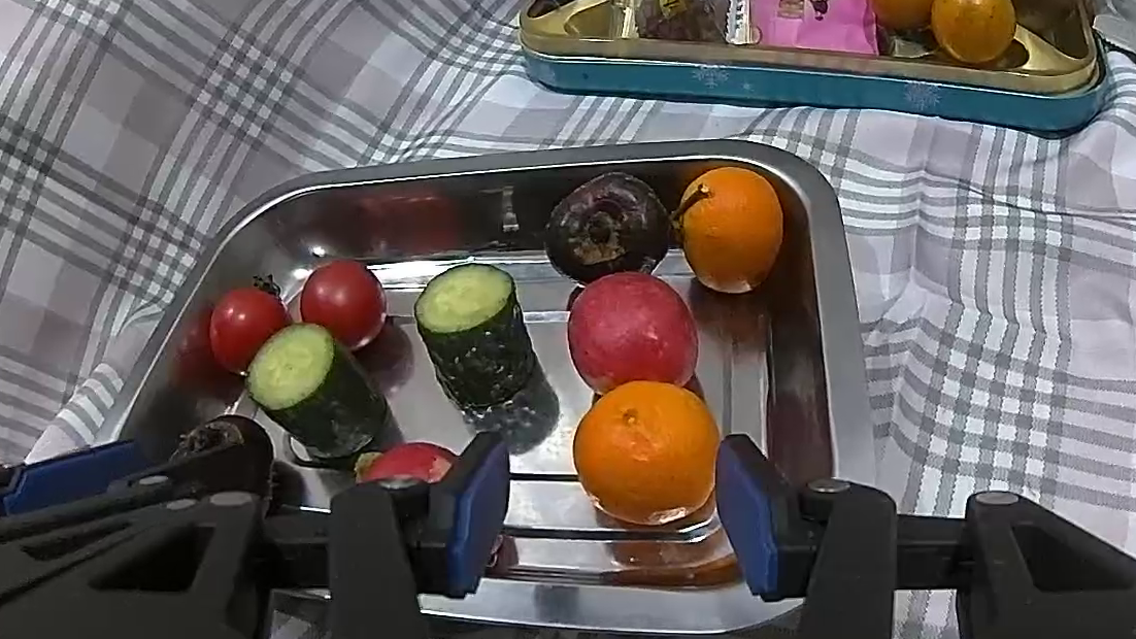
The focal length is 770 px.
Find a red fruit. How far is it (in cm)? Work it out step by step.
Position in the image: (633, 328)
Endpoints: (568, 336), (695, 325)
Apparent size = √((695 - 568)² + (336 - 325)²) = 127 px
Real size ≈ 3.8 cm
Depth = focal length × real size / apparent size = 770 × 3.8 / 127 = 23.0 cm
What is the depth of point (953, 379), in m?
0.229
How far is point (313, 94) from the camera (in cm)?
37.2
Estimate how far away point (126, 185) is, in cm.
32.0
